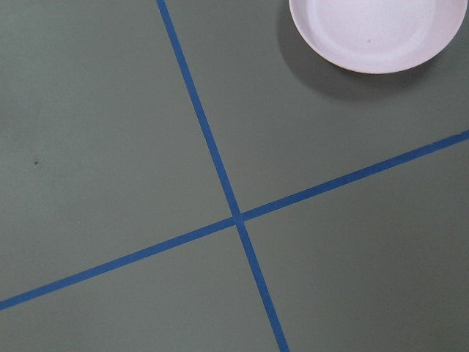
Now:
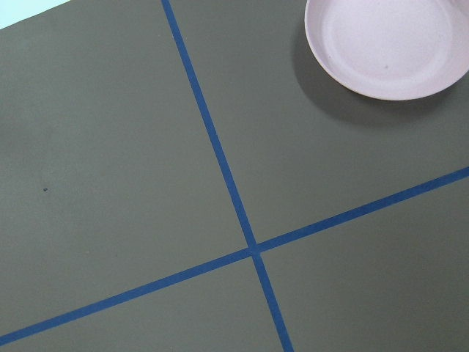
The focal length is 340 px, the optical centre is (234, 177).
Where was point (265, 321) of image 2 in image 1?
[248, 285]
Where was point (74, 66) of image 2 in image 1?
[61, 40]
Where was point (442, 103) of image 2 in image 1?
[422, 76]
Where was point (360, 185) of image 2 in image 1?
[340, 157]
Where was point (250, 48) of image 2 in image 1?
[236, 22]
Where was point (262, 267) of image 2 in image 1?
[246, 235]
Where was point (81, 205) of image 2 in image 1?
[72, 178]
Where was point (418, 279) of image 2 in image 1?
[392, 245]
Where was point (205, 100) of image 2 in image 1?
[191, 74]
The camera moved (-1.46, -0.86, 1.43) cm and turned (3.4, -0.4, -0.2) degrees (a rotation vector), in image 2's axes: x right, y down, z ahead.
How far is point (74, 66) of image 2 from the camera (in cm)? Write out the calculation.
Match in image 1: (61, 40)
Lens distortion: small
Corrected for the turn = (61, 40) rotated by (-3.4, 0.4, 0.2) degrees = (68, 63)
Shift in x = 68 - 74 = -6 px, too small to triangulate
Estimated depth ≈ 44.1 cm
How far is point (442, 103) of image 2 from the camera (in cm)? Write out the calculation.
Match in image 1: (422, 76)
Lens distortion: small
Corrected for the turn = (422, 76) rotated by (-3.4, 0.4, 0.2) degrees = (422, 98)
Shift in x = 422 - 442 = -20 px
Pixels from centre = 422 - 234 = 188 px
Depth = (focal length * move right - pixels from centre * move ahead) / shift = (340 * (-1.46) - 188 * 1.43) / (-20) = (-496.4 - 268.84) / (-20) = -765.24 / (-20) = 38.3 cm
